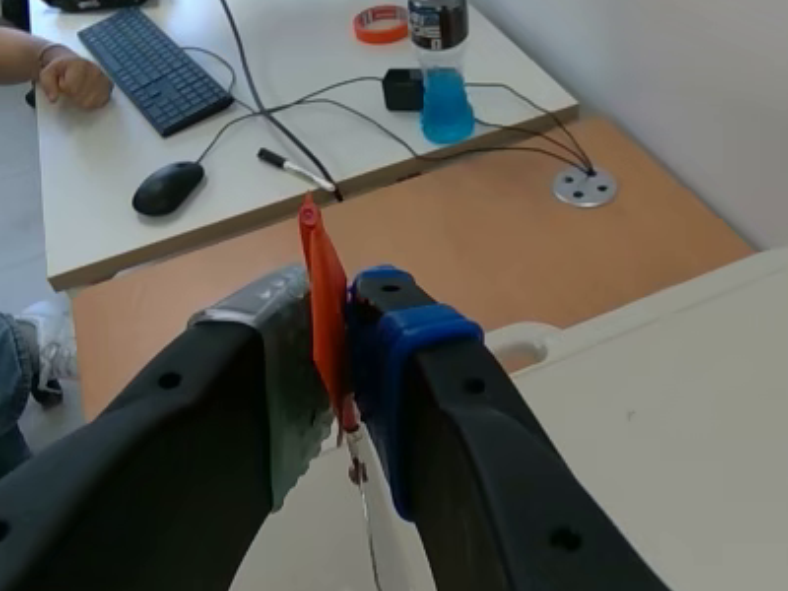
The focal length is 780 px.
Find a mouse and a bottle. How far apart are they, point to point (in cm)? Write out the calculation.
Mouse: at (164, 192), depth ≈ 94.2 cm
Bottle: at (436, 6), depth ≈ 86.2 cm
Gap across the image ≈ 38.6 cm
Depth gap = 94.2 - 86.2 = 8.0 cm
Straight-line distance = √(gap across the image² + depth gap²) = √(38.6² + 8.0²) = 39.4 cm
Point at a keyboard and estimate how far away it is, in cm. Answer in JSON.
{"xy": [152, 69], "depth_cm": 116.9}
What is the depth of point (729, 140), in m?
0.802
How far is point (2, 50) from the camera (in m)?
1.199
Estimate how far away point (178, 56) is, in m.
1.189
